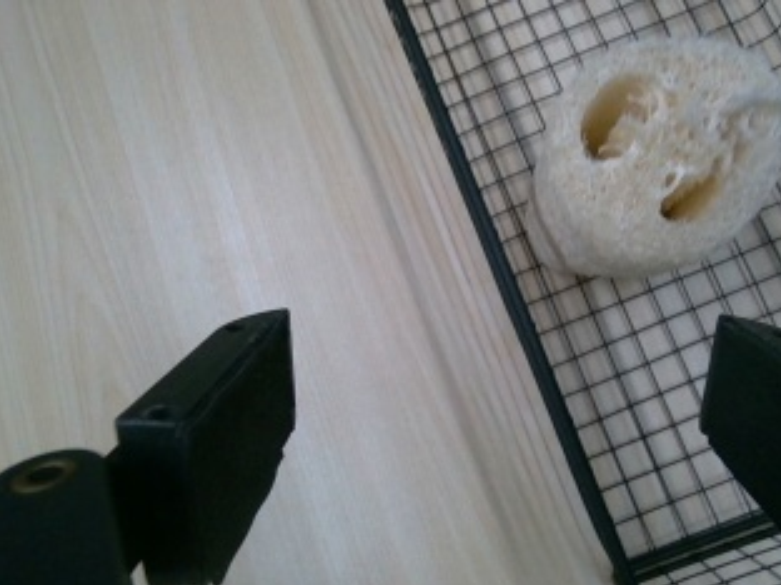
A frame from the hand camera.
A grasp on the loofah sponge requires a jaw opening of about 6 centimeters.
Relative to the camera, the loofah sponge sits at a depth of 14 centimeters.
